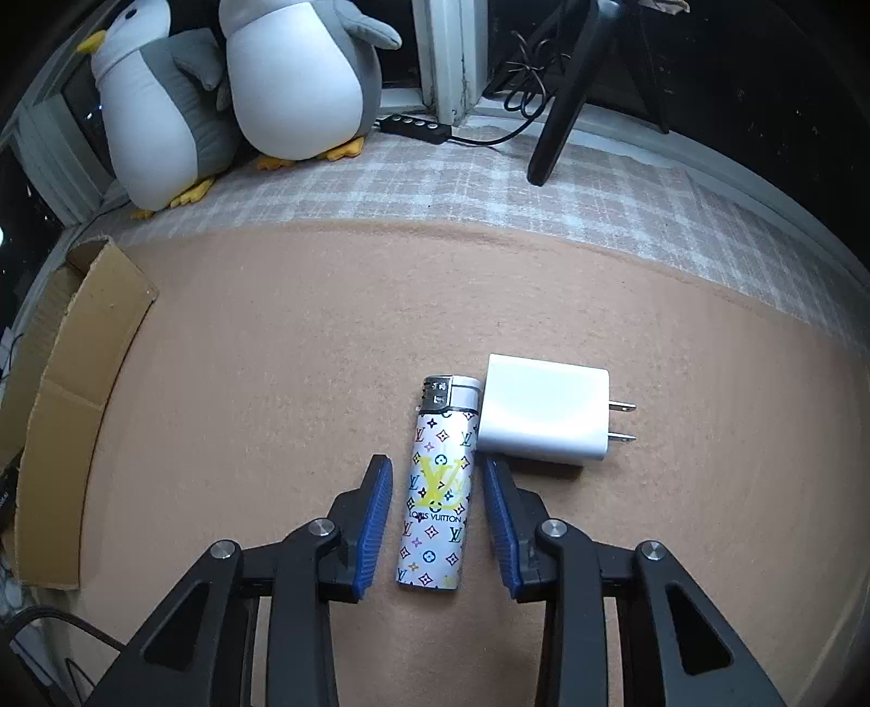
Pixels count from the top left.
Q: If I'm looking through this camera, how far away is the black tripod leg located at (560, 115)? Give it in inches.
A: That's 6.1 inches.
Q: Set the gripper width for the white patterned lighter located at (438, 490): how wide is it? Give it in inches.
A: 0.9 inches or so.
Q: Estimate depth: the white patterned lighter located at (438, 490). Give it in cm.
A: Its depth is about 11.5 centimeters.
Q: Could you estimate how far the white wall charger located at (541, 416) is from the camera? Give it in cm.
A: It's about 11.1 centimeters away.
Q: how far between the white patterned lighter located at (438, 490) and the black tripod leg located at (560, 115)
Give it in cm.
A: ~22.7 centimeters
